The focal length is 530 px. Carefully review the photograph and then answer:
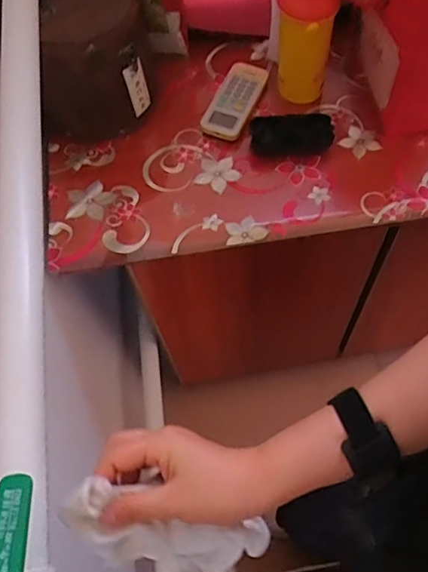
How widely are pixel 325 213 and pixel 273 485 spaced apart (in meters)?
0.412

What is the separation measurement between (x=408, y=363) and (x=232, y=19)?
2.199ft

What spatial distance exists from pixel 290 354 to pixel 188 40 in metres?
0.742

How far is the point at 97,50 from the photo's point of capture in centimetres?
59.5

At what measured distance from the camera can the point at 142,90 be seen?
0.708 m

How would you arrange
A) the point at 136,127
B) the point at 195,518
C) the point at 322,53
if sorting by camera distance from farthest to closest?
1. the point at 136,127
2. the point at 322,53
3. the point at 195,518

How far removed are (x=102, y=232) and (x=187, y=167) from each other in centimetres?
14.4

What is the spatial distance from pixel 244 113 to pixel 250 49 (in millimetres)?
155

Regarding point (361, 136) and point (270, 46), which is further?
point (270, 46)

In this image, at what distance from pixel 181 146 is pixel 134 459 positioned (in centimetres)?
47.5

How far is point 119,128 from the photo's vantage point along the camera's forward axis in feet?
2.368

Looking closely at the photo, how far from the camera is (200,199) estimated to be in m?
0.699

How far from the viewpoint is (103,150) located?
749 mm

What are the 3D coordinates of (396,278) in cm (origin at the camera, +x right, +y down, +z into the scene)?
(34.6, -1.5, 97.3)

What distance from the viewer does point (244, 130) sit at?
0.724 meters

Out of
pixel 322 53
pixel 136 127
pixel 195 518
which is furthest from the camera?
pixel 136 127

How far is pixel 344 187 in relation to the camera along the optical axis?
0.688m

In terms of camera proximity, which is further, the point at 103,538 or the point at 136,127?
the point at 136,127

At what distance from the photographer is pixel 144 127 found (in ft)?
2.503

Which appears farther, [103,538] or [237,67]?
[237,67]

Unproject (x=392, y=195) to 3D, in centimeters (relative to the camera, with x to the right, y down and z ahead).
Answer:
(23.5, -12.0, 67.8)

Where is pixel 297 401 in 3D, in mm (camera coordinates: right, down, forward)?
(222, 303, 1388)

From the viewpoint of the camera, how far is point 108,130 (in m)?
0.719
